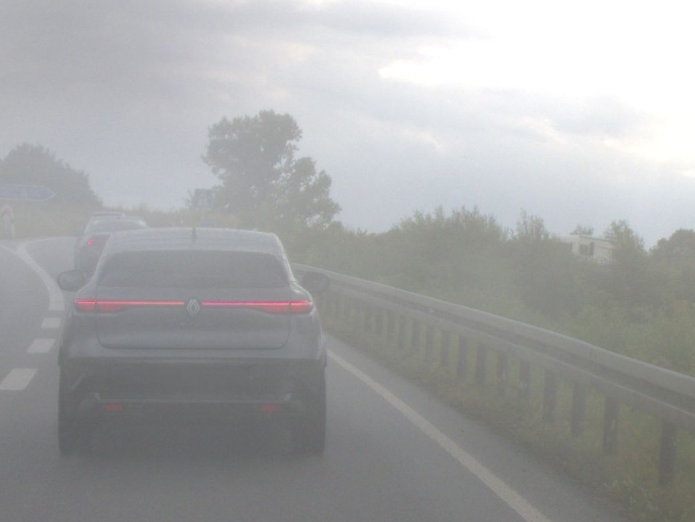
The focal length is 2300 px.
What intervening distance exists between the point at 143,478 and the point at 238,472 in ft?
1.86

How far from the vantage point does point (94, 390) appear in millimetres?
13673

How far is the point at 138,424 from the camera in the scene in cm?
1374

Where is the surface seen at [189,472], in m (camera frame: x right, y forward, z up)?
(-0.95, 13.74, -1.26)

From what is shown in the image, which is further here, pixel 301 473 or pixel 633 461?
pixel 633 461

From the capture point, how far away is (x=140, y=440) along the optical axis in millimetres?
13709

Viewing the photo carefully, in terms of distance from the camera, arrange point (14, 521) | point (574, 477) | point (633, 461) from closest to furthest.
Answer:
point (14, 521), point (574, 477), point (633, 461)

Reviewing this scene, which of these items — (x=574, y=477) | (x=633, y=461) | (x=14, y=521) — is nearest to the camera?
(x=14, y=521)

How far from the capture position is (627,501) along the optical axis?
44.3 feet

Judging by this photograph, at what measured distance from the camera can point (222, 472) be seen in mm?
13788

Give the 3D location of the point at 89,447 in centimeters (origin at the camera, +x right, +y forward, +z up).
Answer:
(-154, 1367, -111)

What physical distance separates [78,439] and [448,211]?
2585 millimetres

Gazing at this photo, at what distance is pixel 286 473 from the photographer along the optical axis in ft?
45.2

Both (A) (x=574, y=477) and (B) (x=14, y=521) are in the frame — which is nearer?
(B) (x=14, y=521)

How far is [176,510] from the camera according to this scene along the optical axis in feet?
44.8

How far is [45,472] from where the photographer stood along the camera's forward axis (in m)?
14.2

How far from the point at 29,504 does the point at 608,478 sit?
3687mm

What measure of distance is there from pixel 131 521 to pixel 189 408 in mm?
1984

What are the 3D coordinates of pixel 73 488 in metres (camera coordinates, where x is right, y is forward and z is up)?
(-1.64, 13.68, -1.35)

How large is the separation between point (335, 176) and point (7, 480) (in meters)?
2.67

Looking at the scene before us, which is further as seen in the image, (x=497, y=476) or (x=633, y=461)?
(x=633, y=461)

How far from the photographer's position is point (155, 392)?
45.1ft

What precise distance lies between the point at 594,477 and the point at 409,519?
104 inches
